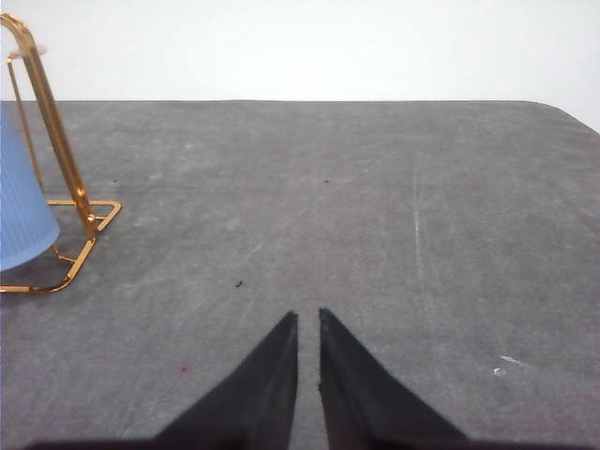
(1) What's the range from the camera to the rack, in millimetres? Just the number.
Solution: 303
